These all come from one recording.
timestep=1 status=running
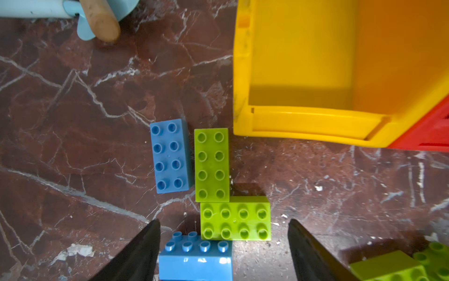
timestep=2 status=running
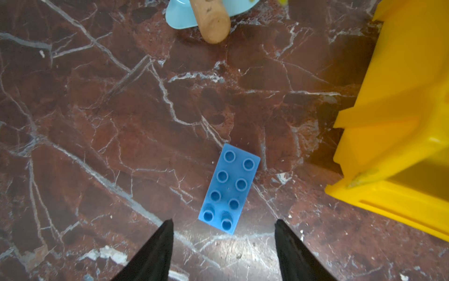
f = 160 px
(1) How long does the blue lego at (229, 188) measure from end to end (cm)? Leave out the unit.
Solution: 6.4
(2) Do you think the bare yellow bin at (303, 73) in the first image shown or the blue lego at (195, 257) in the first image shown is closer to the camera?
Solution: blue lego
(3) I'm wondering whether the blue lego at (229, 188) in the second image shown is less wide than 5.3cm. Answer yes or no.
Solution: Yes
